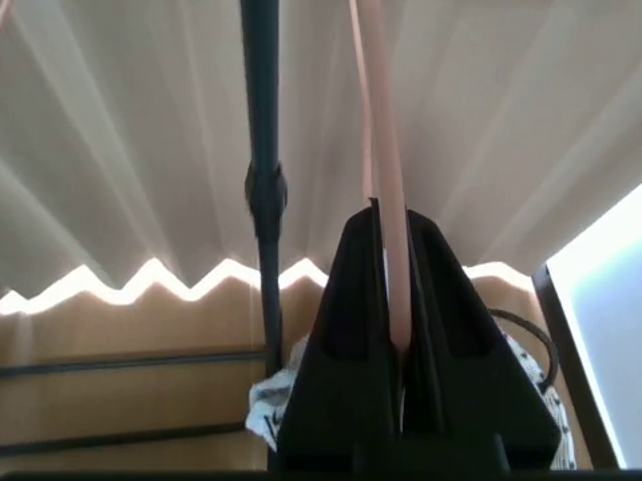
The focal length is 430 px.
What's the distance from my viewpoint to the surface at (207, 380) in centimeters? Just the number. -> 104.1
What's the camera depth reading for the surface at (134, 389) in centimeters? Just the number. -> 101.5
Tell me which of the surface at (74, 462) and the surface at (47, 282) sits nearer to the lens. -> surface at (74, 462)
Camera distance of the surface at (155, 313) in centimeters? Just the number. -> 109.5
